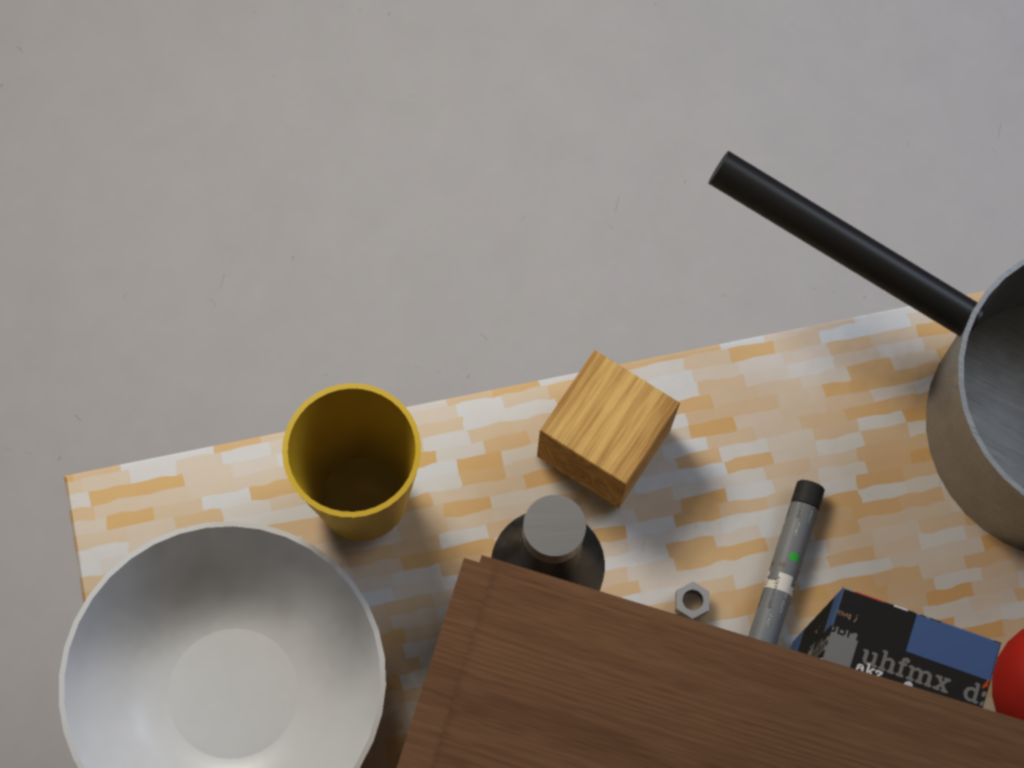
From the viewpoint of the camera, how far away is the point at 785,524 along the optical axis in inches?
45.75

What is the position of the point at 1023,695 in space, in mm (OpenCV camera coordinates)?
(283, 172, 1084)

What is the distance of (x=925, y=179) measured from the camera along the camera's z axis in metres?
1.903

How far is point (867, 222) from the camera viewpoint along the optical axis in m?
1.888

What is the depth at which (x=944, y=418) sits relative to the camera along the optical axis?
1.144 meters

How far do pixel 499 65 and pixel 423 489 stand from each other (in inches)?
33.19

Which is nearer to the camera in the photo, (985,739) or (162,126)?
(985,739)

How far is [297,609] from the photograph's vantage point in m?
1.141

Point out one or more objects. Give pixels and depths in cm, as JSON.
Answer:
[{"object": "nut", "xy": [697, 591], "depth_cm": 115.3}, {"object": "bowl", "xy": [223, 657], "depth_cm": 114.1}]

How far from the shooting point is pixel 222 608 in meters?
1.148

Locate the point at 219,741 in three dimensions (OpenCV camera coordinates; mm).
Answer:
(-168, 206, 1127)

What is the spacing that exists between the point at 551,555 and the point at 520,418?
267mm

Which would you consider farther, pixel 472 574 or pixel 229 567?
pixel 229 567

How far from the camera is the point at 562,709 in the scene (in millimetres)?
832

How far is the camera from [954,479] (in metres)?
1.160

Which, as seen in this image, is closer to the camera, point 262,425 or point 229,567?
point 229,567

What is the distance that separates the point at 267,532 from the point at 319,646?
3.03 inches

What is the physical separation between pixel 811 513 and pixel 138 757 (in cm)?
41.5
